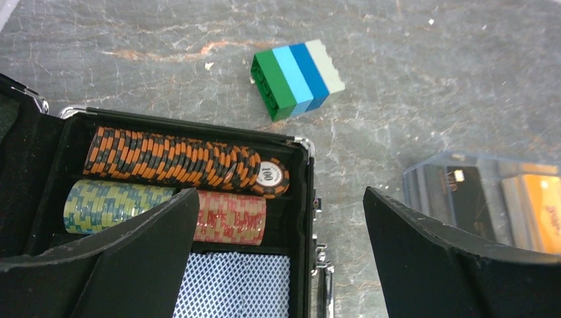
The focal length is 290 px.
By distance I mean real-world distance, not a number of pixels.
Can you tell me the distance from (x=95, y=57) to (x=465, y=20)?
0.493 meters

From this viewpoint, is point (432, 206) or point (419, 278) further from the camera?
point (432, 206)

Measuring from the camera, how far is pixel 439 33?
15.91 inches

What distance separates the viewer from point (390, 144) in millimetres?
327

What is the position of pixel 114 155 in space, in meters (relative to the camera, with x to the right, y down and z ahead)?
(-0.127, -0.004, 0.212)

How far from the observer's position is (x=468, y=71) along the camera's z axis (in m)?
0.395

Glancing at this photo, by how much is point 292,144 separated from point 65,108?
0.598 ft

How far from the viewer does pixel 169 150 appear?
0.732ft

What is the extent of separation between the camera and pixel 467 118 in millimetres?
368

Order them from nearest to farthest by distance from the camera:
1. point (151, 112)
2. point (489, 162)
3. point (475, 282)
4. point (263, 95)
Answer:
point (475, 282) < point (151, 112) < point (263, 95) < point (489, 162)

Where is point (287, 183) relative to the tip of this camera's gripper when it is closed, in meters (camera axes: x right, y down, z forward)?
(0.004, 0.002, 0.105)

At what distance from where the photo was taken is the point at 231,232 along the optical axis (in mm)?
215

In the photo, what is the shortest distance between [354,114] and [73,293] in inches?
12.01

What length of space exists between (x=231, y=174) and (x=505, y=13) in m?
0.520

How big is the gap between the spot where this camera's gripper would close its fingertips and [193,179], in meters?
0.105

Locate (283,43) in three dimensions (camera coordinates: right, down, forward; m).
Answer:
(-0.002, -0.136, 0.333)

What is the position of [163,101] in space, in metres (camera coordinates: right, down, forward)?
(-0.118, -0.057, 0.277)

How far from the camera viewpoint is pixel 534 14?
0.475m

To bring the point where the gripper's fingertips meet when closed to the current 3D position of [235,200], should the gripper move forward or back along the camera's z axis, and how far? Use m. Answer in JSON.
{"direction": "forward", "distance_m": 0.074}

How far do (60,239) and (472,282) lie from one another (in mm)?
246

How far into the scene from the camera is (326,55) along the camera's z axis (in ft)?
0.991

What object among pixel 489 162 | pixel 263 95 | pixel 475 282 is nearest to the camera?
pixel 475 282

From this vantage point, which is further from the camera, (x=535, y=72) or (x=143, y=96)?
(x=535, y=72)

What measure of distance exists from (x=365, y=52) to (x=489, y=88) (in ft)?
0.629

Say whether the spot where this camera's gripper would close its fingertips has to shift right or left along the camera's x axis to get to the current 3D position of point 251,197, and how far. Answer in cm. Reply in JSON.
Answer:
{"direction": "left", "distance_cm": 2.5}

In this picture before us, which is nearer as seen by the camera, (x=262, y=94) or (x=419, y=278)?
(x=419, y=278)

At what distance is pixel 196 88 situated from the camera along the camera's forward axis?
0.951 feet
